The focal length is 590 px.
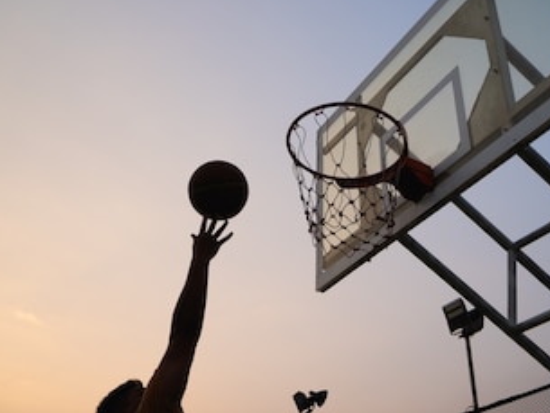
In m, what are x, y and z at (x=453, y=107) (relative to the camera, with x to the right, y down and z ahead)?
(1.24, -0.68, 4.06)

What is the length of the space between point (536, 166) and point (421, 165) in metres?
0.87

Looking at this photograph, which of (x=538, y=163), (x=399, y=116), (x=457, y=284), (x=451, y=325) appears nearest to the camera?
(x=538, y=163)

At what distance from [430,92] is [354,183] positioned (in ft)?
2.85

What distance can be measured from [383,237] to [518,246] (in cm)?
96

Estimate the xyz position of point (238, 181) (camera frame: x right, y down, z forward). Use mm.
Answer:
(-206, -142, 3426)

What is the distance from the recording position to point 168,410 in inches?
85.7

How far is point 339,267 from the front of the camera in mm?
4548

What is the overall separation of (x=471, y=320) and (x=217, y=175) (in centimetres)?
981

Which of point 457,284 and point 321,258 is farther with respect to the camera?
point 321,258

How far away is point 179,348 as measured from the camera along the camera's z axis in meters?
2.20

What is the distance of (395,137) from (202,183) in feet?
5.90

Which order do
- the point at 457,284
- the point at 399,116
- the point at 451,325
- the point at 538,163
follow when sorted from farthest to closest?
1. the point at 451,325
2. the point at 399,116
3. the point at 457,284
4. the point at 538,163

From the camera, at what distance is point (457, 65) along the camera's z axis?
4.17m

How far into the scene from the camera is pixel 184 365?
2191mm

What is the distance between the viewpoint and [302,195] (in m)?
4.83

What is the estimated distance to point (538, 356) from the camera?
3.83 meters

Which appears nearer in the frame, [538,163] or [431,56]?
[538,163]

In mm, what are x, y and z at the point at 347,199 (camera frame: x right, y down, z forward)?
(600, -55, 4832)

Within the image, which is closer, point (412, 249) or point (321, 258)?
point (412, 249)

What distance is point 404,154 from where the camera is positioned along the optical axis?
4235mm

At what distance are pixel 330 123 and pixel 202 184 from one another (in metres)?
2.28

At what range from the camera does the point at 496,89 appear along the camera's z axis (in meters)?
3.70
